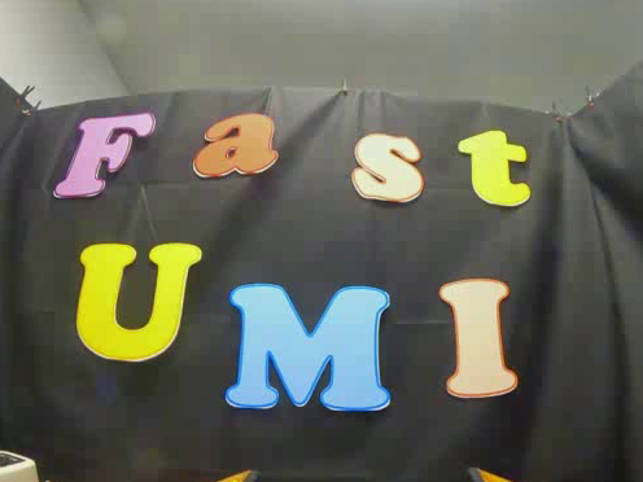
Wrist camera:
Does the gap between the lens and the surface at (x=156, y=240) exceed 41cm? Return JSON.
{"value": true}
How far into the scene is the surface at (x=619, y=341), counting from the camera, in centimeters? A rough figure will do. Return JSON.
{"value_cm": 74}
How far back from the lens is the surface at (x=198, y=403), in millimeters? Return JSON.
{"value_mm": 828}
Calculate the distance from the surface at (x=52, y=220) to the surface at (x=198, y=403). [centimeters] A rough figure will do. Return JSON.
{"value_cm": 72}
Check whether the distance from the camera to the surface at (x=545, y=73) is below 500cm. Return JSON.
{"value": true}
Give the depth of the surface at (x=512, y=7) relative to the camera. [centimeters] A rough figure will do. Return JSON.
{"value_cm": 184}
